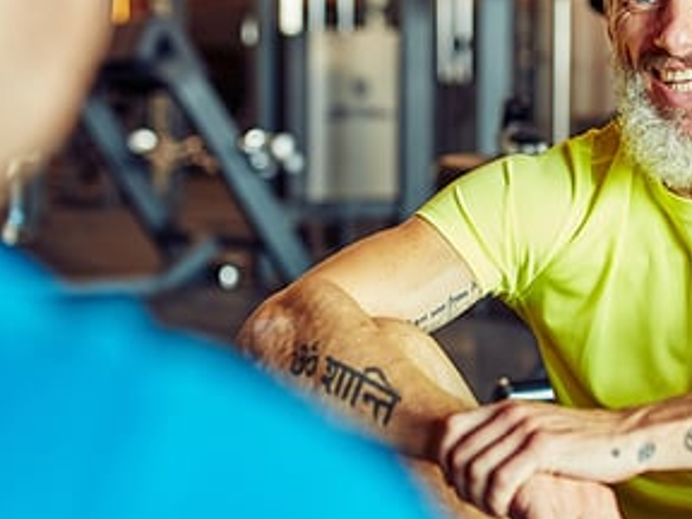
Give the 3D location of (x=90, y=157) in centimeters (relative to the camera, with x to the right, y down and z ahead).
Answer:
(-127, -51, 958)

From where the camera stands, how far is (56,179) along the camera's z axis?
10.9 m

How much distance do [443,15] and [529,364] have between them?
2.13 m

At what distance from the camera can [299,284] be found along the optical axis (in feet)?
5.89

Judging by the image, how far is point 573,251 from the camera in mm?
1886

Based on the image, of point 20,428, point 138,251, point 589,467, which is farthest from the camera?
point 138,251

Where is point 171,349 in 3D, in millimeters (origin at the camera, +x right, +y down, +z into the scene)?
(-37, 19, 406)

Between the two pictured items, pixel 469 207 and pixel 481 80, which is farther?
pixel 481 80

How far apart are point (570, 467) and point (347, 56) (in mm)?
4740

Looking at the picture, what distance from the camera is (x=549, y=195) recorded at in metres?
1.90

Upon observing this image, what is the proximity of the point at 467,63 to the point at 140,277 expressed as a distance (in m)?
1.53

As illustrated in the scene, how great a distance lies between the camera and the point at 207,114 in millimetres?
5026

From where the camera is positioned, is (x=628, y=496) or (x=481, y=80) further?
(x=481, y=80)

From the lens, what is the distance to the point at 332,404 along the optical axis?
1.66 metres

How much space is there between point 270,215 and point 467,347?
2.37 feet

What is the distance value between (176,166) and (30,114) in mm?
6713

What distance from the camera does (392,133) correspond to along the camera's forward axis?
20.6 feet

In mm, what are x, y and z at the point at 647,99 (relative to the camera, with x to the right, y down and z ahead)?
(298, -158, 1867)

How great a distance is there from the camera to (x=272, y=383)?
0.43 metres

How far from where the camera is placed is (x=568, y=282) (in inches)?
74.6

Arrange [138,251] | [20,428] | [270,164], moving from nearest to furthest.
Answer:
[20,428], [270,164], [138,251]

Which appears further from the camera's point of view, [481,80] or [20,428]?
[481,80]

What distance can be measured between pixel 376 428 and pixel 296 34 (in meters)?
4.51
